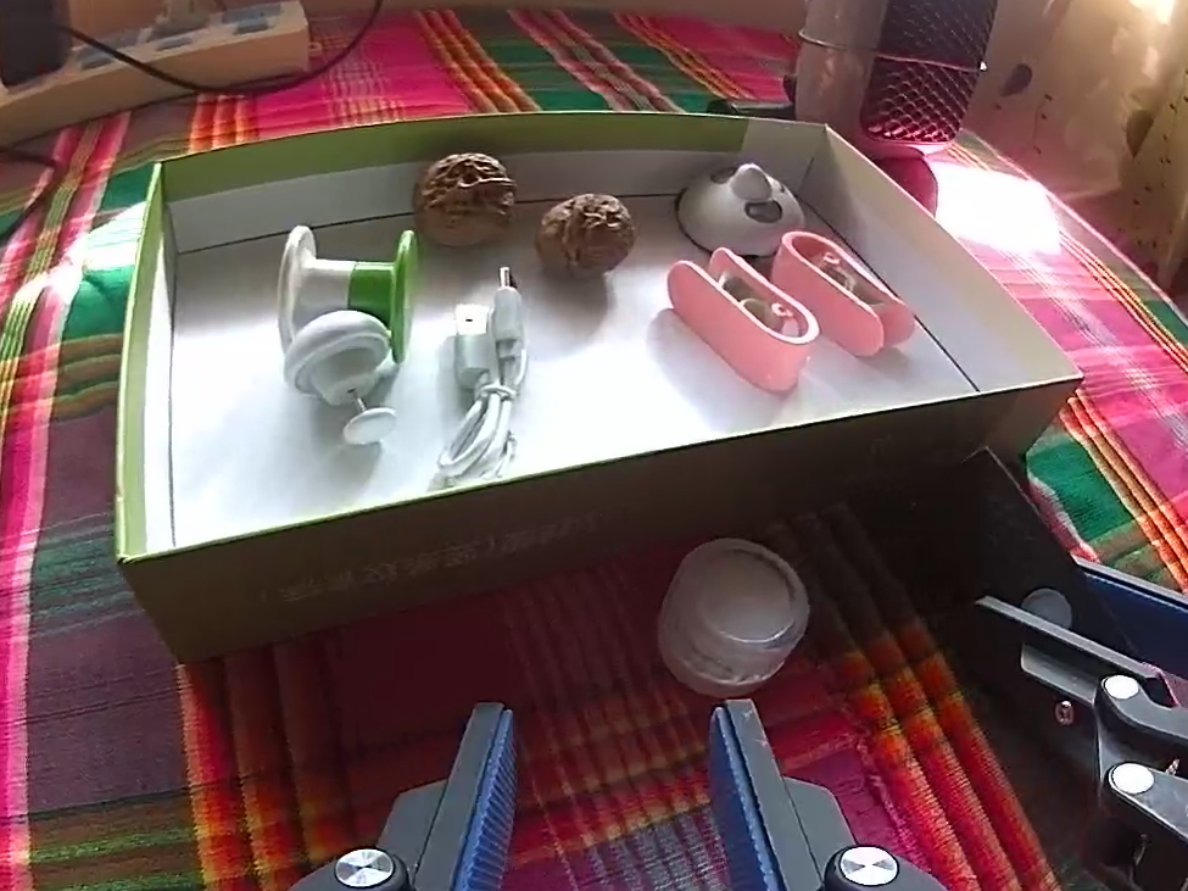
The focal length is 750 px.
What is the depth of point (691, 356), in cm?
20.5
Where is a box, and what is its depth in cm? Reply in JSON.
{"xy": [234, 543], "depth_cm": 10.7}
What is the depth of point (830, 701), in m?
0.15
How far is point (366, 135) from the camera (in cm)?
19.4
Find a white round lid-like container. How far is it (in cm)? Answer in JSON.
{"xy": [735, 603], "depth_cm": 13.9}
